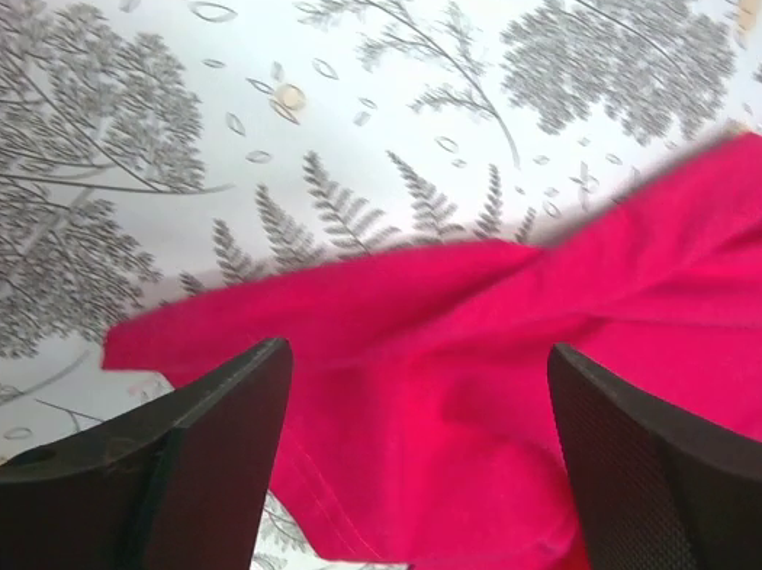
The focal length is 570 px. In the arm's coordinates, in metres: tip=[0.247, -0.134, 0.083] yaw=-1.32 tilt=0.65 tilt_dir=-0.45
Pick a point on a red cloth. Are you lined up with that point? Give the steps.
Red cloth: at (732, 290)
Spot straight below the gripper: (342, 278)
Offset right in the image: about 0.190 m
Offset up in the image: about -0.033 m
Image right, in the arm's axes = (cos(yaw), sin(yaw)) = (cos(-1.32), sin(-1.32)) = (0.248, -0.969)
Image up, in the arm's axes = (-sin(yaw), cos(yaw)) = (0.969, 0.248)
Move = offset right * image right + offset up * image up = 0.190 * (0.248, -0.969) + (-0.033) * (0.969, 0.248) = (0.015, -0.192) m
New position = tip + move = (0.247, -0.134) + (0.015, -0.192) = (0.262, -0.326) m
Length of the move = sqrt(0.015^2 + (-0.192)^2) = 0.193 m
Lined up (within 0.02 m)? 0.193 >= 0.02, so no
